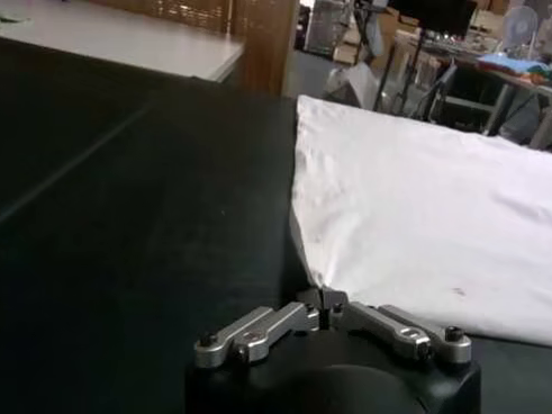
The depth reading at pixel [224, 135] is 0.433m.
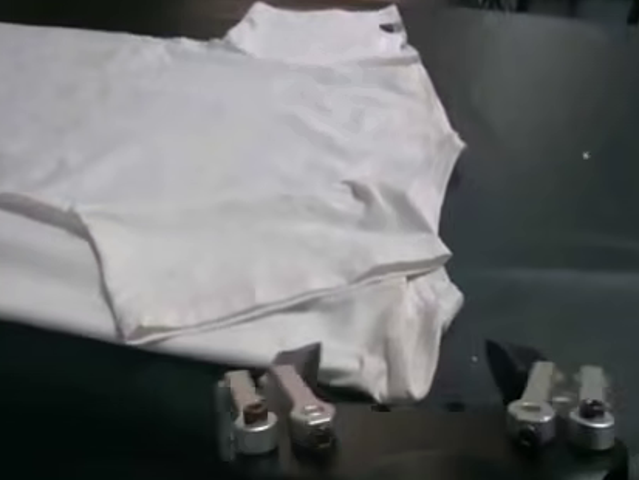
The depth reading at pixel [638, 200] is 0.345m.
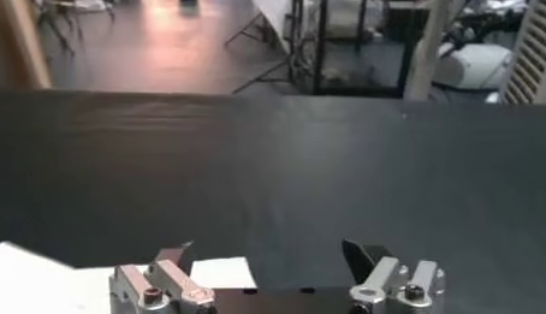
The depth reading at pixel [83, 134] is 0.433m.
